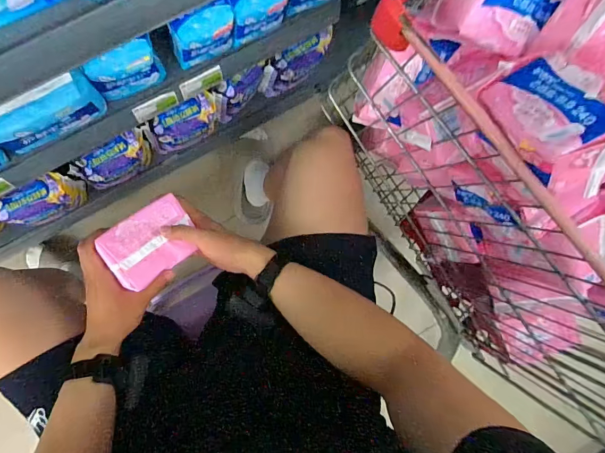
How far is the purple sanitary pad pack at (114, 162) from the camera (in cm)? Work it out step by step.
Edges: (85, 180), (150, 141)
Real size: about 16.4 cm
Size in the image = sqrt((150 - 85)^2 + (180 - 141)^2) = 76 px
Focal length: about 370 px
Distance = focal length * real size / size in the image = 370 * 16.4 / 76 = 79.8 cm
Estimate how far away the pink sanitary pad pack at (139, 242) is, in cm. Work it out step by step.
Edges: (110, 270), (190, 217)
Real size: about 13.0 cm
Size in the image = sqrt((190 - 110)^2 + (270 - 217)^2) = 96 px
Distance = focal length * real size / size in the image = 370 * 13.0 / 96 = 50.1 cm
